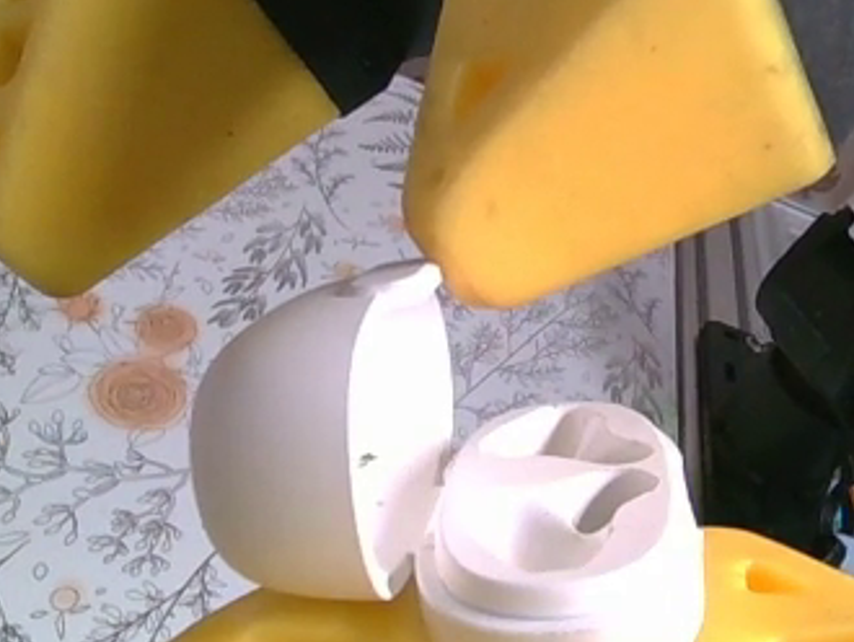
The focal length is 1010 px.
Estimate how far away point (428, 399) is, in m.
0.075
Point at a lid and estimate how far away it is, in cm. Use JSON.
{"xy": [322, 412], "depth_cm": 6.6}
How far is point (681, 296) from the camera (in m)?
0.645
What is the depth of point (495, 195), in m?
0.083
